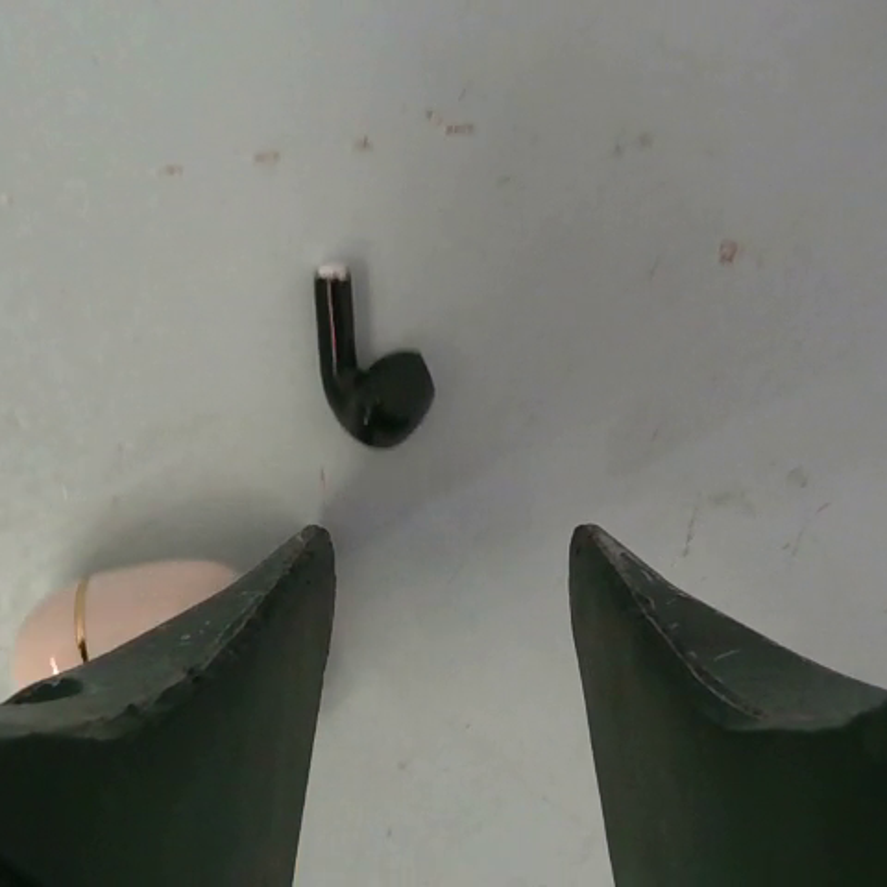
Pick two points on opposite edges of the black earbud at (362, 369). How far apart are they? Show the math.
Real size ≈ 2.6 cm
Edge pixels: (316, 317), (415, 429)
Apparent size = √((415 - 316)² + (429 - 317)²) = 149 px
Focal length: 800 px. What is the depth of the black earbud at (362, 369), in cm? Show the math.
Depth = focal length × real size / apparent size = 800 × 2.6 / 149 = 14.0 cm
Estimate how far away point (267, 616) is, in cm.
9.9
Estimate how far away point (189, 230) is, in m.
0.13
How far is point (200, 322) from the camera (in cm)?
13.2
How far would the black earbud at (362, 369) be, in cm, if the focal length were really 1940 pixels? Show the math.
Depth = focal length × real size / apparent size = 1940 × 2.6 / 149 = 33.9 cm
